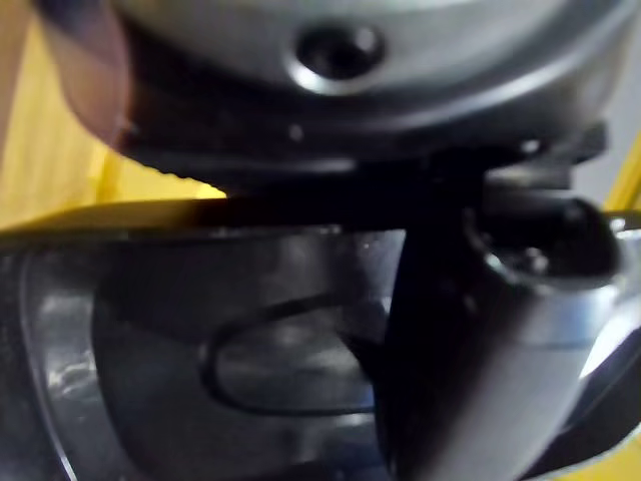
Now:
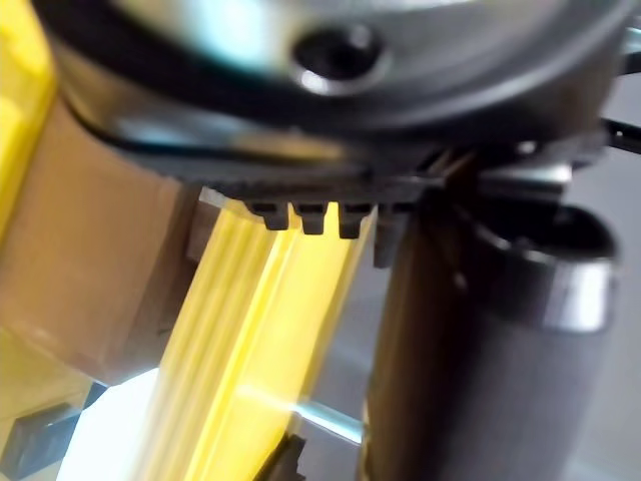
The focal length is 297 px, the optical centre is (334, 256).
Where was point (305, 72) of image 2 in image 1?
moved
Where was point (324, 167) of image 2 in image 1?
on the gripper
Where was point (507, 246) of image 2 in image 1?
on the gripper
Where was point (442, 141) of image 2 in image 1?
on the gripper
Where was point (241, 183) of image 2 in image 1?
on the gripper
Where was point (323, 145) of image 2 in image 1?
moved
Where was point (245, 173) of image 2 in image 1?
on the gripper
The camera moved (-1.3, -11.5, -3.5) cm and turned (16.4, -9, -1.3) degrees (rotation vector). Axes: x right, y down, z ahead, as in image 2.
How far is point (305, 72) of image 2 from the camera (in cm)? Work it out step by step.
Same point in image 1: it moved, so can't triangulate
Depth by eye ~ 4.5 cm
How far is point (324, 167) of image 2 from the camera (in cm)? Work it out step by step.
Same point in image 1: it moves with the camera, so can't triangulate
Depth by eye ~ 5.7 cm
